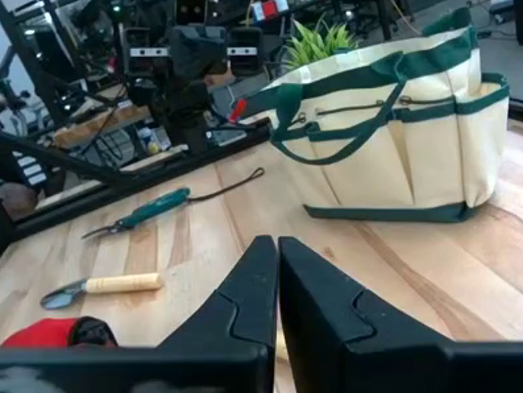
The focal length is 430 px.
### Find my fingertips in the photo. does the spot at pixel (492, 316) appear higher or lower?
lower

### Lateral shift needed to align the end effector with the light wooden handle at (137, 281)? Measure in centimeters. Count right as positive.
-12.0

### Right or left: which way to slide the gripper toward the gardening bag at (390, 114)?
right

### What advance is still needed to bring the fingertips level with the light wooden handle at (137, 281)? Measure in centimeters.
28.5

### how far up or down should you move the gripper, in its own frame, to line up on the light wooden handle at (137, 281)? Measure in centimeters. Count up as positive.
-19.4

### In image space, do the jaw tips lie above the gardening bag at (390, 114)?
no

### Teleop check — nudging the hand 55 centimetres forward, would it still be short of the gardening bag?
no

